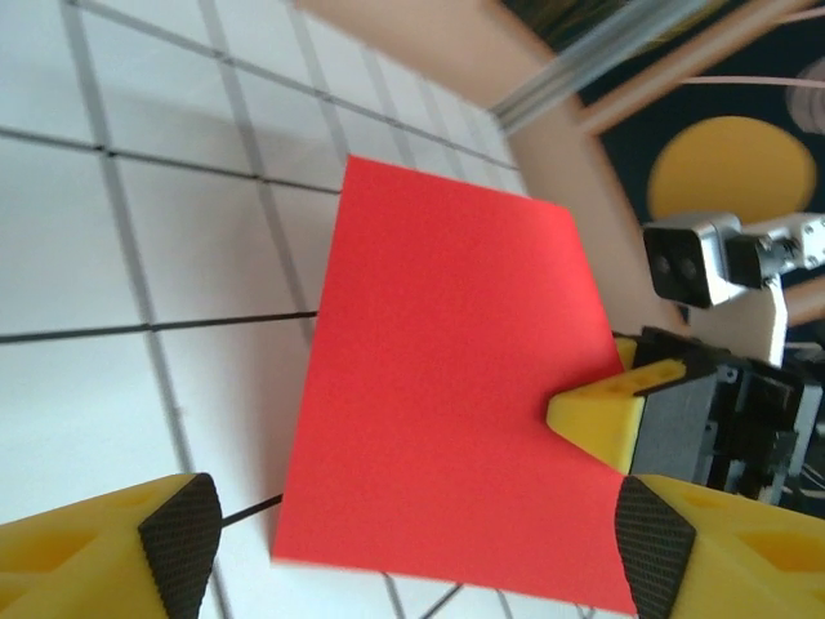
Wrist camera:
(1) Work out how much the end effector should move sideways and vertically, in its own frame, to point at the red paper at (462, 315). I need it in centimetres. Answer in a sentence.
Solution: To line the gripper up with the red paper at (462, 315) in its own frame, it should move 2.1 cm to the right and 3.2 cm down.
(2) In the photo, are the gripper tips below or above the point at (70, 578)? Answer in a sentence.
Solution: The gripper tips appear above the point at (70, 578) in the photo.
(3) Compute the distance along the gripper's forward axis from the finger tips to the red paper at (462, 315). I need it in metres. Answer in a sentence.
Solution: Along the gripper's pointing direction, the red paper at (462, 315) lies ahead of the fingertips by 0.138 m.
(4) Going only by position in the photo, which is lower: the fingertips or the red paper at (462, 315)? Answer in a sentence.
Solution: In the photo, the fingertips appear lower than the red paper at (462, 315).
